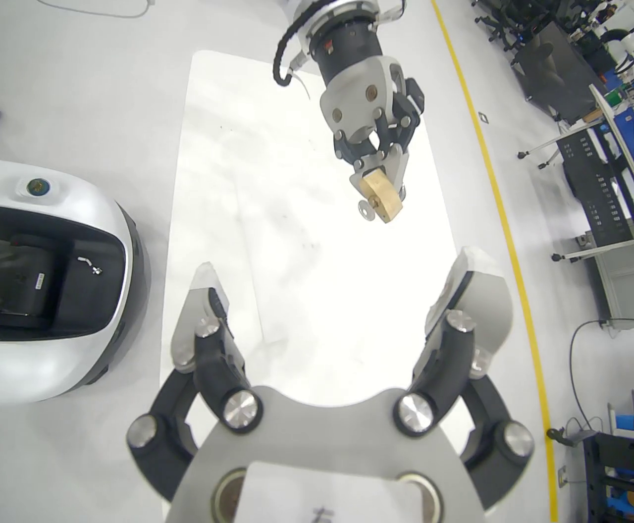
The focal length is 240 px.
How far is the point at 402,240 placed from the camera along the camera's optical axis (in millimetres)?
515

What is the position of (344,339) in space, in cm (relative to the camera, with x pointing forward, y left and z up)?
(41.2, -4.8, -15.3)

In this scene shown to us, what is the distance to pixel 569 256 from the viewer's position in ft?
6.224

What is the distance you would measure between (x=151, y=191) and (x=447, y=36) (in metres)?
3.795

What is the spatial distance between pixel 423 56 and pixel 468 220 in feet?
6.165

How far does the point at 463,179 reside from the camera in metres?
1.886

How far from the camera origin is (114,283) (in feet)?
2.138

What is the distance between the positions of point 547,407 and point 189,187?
2.386m

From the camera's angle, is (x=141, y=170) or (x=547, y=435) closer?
(x=141, y=170)

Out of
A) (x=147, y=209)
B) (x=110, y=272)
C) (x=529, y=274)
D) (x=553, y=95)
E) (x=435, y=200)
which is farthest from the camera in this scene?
(x=553, y=95)

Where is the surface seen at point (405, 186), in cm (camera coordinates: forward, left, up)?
(56.5, -21.2, 15.5)

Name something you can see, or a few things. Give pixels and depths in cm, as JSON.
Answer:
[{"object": "round brass padlock", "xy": [381, 194], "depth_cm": 21.7}]

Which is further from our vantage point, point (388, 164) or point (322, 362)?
point (322, 362)

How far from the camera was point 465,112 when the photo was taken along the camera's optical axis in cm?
226.7

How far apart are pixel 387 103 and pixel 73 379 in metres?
0.977

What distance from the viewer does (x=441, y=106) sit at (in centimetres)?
212.3

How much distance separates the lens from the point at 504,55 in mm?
3401

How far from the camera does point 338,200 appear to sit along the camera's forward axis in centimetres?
48.7
